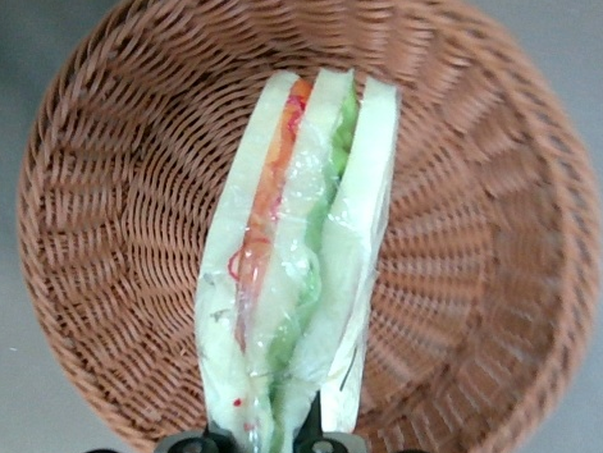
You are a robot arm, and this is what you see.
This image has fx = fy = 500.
Is the gap between the camera and the sandwich seen at (300, 307) smaller than 30 centimetres?

yes

Which is further off, the surface at (562, 251) or the surface at (293, 152)?

the surface at (562, 251)

